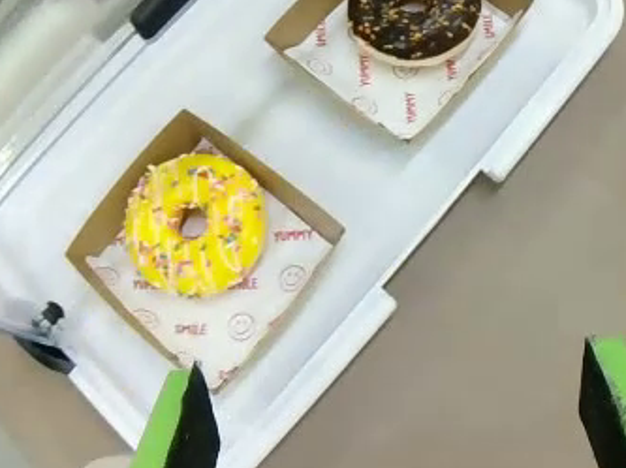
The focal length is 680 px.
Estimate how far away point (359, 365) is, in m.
0.41
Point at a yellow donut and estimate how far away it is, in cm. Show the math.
Position in the image: (203, 264)
Opposite edges: (195, 155), (195, 296)
Size in pixels = 296 − 155 = 141 px
True size ≈ 9.1 cm
Distance = focal length × true size / size in pixels = 680 × 9.1 / 141 = 43.9 cm
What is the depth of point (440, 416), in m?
0.40
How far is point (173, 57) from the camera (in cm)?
49.4
